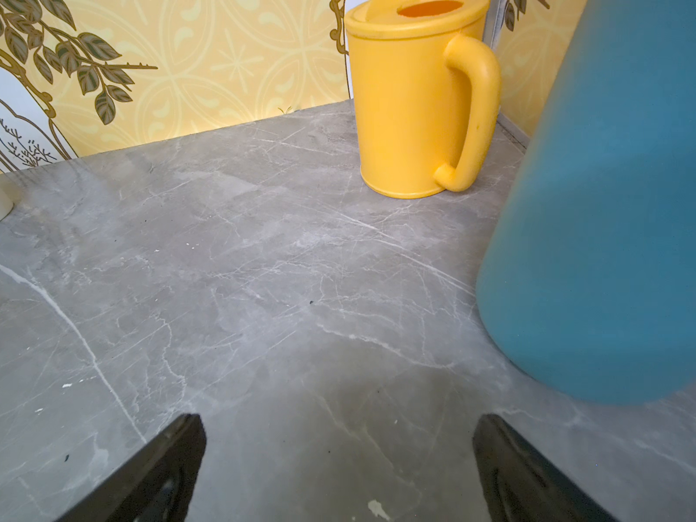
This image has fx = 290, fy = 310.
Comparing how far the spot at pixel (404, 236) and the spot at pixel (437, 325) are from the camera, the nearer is the spot at pixel (437, 325).
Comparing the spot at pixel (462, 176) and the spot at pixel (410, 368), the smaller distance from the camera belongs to the spot at pixel (410, 368).
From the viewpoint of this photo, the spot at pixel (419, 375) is 168 mm away.
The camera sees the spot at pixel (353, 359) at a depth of 178 mm.
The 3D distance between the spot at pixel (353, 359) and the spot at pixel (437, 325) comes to 56 mm.
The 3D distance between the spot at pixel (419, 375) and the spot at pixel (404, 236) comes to 104 mm.
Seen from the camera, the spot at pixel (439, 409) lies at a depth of 156 mm.
